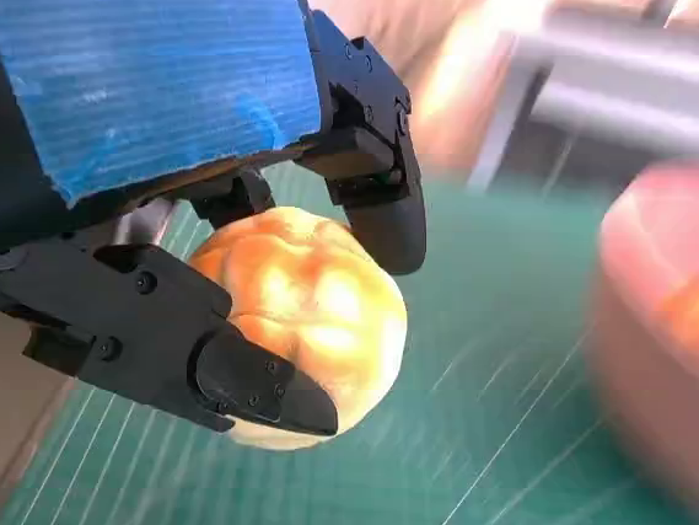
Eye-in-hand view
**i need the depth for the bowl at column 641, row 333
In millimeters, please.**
Roughly 176 mm.

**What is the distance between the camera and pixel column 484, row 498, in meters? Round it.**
I'd estimate 0.21 m.

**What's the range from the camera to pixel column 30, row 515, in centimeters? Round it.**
Looks like 17 cm.

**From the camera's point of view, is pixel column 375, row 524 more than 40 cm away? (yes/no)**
no

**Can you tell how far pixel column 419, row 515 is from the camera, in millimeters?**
I'd estimate 198 mm.

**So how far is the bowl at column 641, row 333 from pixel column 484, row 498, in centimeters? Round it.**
Close to 10 cm.

